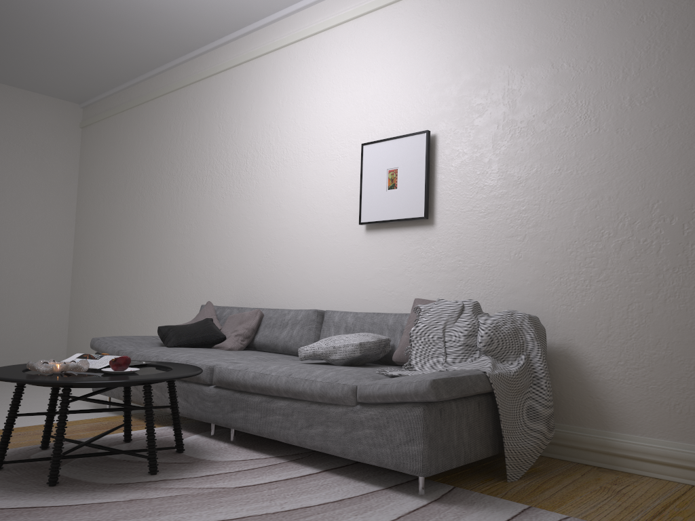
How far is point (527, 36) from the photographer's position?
11.5ft

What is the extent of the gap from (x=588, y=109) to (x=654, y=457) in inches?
70.8

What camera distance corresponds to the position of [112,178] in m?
6.88

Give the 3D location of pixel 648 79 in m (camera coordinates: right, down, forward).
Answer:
(1.40, -0.92, 3.04)

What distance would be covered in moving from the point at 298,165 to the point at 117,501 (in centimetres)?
302

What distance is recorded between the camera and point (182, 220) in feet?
19.1

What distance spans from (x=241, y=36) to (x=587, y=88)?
3351 mm

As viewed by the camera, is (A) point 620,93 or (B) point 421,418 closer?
(B) point 421,418

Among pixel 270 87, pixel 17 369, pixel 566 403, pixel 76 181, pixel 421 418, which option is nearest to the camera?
pixel 421 418

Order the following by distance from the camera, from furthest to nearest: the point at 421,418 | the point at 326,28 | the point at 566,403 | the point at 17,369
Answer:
1. the point at 326,28
2. the point at 566,403
3. the point at 17,369
4. the point at 421,418

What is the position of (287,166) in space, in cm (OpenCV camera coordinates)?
(-68, -76, 485)

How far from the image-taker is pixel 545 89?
3412 millimetres

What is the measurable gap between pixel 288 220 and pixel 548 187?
86.3 inches

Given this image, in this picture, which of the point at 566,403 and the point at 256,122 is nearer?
the point at 566,403

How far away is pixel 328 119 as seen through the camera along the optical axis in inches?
180

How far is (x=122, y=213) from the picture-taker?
262 inches

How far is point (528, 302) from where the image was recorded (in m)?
3.38

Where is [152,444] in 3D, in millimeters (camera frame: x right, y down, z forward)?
(-968, 812, 2658)

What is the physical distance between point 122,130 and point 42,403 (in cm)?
348

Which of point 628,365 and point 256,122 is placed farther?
point 256,122

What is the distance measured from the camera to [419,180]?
3.87m

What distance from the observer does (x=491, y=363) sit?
9.20 ft

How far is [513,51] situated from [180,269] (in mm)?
3715
